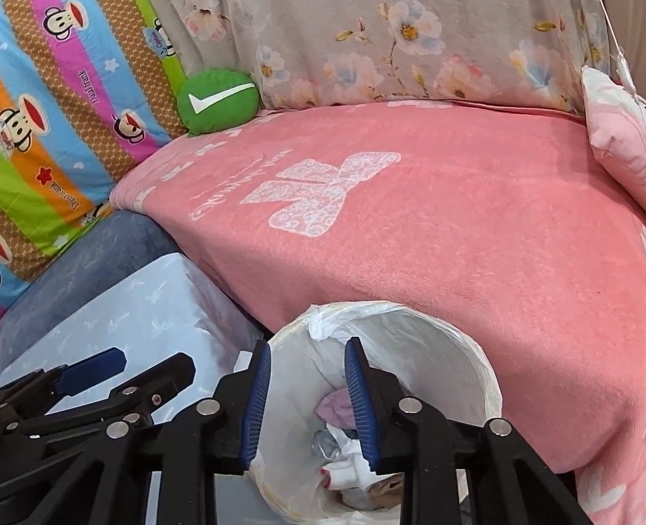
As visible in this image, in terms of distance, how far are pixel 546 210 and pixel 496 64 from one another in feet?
1.646

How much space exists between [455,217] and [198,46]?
49.35 inches

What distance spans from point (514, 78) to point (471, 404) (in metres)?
0.757

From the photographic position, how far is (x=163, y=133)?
1069 mm

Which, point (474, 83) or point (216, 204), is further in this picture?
point (474, 83)

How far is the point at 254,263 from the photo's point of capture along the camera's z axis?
47.0 cm

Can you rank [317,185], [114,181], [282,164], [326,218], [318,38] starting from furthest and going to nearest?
[114,181] > [318,38] > [282,164] > [317,185] > [326,218]

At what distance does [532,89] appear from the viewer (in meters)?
0.538

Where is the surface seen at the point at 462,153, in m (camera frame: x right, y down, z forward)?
(0.258, -0.202, 0.494)

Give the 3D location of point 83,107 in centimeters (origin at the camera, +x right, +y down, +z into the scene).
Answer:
(-83.6, -57.0, 72.0)

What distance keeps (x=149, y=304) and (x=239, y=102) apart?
96.5 centimetres

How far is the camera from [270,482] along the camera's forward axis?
20.9 centimetres

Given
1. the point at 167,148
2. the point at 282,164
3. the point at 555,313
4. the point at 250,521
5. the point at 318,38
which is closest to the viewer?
the point at 250,521

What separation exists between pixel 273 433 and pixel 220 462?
0.876 ft

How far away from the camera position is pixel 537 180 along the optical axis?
1.254 feet

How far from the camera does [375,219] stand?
410 millimetres

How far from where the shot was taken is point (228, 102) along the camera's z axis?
3.522 feet

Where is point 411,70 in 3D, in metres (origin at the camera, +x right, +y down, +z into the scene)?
(0.261, -0.554, 0.722)

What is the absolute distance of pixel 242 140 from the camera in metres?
0.881

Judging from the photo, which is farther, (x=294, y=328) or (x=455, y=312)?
(x=294, y=328)

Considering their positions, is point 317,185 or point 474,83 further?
point 474,83

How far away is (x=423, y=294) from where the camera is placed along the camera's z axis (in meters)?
0.301

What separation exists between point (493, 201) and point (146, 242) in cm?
84.2
